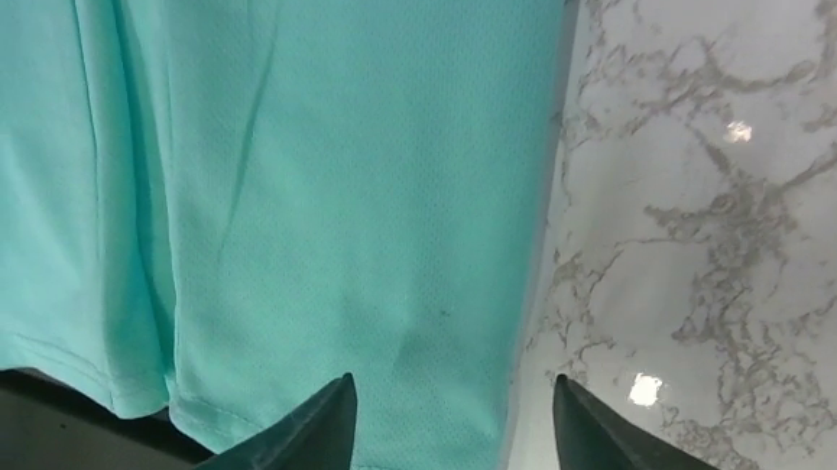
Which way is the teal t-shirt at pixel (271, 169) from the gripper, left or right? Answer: left
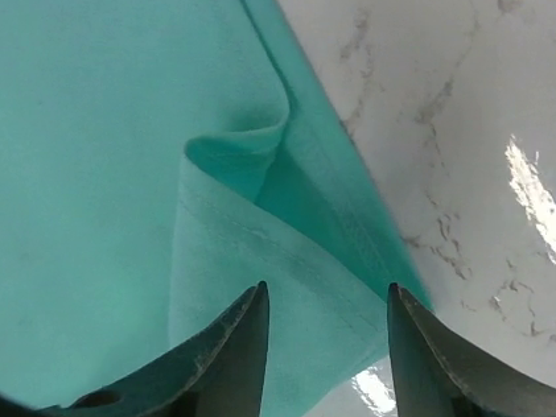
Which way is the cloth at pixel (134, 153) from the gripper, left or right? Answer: left
